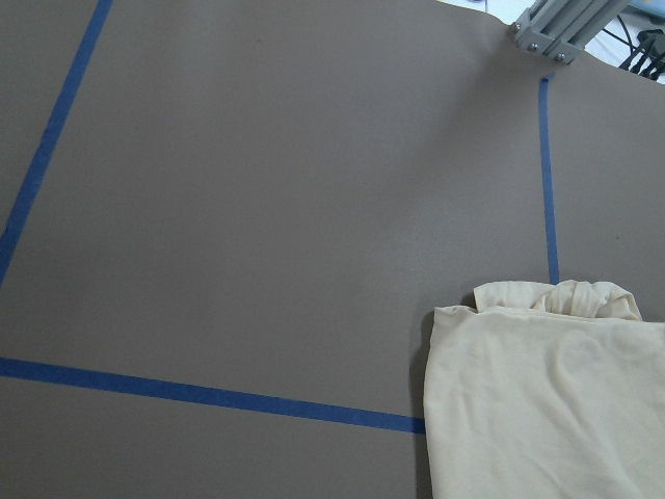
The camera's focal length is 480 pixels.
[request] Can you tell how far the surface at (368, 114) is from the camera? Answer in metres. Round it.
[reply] about 0.41 metres
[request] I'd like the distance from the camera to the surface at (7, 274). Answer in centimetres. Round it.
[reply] about 29 centimetres
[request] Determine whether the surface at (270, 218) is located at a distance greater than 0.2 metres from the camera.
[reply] yes
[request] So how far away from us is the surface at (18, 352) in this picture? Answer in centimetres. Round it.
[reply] about 27 centimetres
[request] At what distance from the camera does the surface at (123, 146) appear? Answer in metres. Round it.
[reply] about 0.33 metres
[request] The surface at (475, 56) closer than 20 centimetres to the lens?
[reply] no
